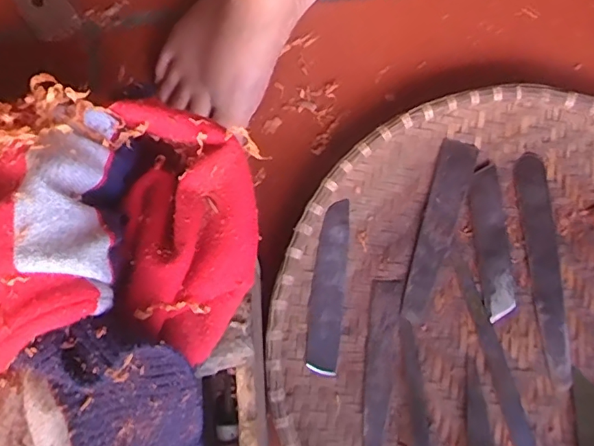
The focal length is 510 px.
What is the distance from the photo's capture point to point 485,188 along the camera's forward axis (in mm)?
355

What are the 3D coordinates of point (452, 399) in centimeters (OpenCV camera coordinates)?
(9.9, 11.2, 32.2)

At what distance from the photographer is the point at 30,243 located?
0.544 feet

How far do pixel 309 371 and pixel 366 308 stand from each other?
0.183 ft

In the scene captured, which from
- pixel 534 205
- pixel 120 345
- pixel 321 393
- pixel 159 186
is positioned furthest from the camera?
pixel 534 205

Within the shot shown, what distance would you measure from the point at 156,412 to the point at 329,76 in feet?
0.893

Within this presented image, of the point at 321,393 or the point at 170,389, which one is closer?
the point at 170,389

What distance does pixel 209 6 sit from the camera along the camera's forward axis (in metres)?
0.351

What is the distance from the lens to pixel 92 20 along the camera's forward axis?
385 millimetres

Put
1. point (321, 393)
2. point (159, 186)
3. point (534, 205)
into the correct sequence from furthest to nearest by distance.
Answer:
point (534, 205) → point (321, 393) → point (159, 186)

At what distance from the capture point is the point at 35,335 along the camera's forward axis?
16.7 centimetres

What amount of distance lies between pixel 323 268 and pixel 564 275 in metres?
0.164

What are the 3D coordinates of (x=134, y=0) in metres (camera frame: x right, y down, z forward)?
(-0.126, -0.172, 0.391)

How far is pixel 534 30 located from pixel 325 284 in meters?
0.254

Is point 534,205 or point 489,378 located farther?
point 534,205

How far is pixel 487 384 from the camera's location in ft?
1.061

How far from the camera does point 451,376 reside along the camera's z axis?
1.075ft

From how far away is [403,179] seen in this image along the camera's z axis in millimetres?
358

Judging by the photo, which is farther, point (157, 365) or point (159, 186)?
point (159, 186)

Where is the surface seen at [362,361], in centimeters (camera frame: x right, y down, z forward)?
(4.3, 9.0, 33.1)

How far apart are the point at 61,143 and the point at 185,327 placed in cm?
8.5

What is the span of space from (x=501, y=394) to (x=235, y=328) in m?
0.198

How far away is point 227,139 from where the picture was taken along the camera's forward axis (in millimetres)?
206
